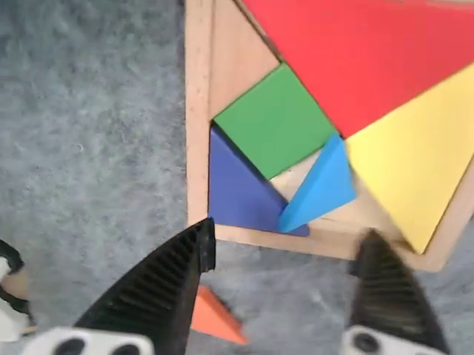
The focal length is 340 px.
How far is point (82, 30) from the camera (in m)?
0.136
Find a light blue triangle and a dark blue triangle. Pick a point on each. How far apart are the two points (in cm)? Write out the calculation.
Light blue triangle: at (322, 186), depth ≈ 14.6 cm
Dark blue triangle: at (237, 192), depth ≈ 15.7 cm
Gap in the image plane ≈ 3.7 cm
Depth gap = 15.7 - 14.6 = 1.1 cm
Straight-line distance = √(gap in the image plane² + depth gap²) = √(3.7² + 1.1²) = 3.9 cm
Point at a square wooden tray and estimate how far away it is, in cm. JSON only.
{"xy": [198, 111], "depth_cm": 13.8}
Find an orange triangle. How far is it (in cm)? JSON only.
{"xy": [215, 317], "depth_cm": 20.6}
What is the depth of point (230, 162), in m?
0.149
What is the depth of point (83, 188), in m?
0.173
